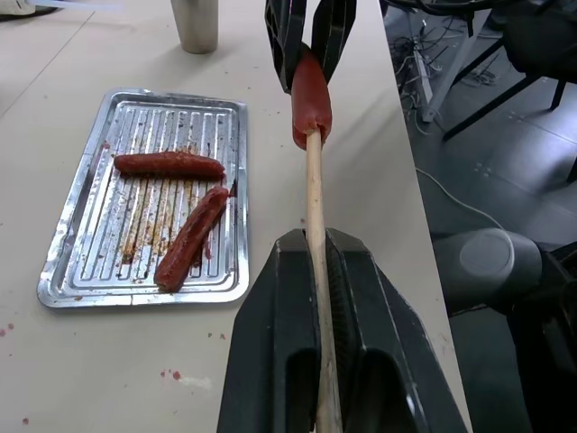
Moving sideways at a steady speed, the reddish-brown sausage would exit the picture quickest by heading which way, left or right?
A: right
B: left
B: left
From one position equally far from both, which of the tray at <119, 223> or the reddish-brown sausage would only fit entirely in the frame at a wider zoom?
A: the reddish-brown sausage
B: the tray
B: the tray
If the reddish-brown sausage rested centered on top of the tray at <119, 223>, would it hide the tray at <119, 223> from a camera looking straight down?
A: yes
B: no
B: no
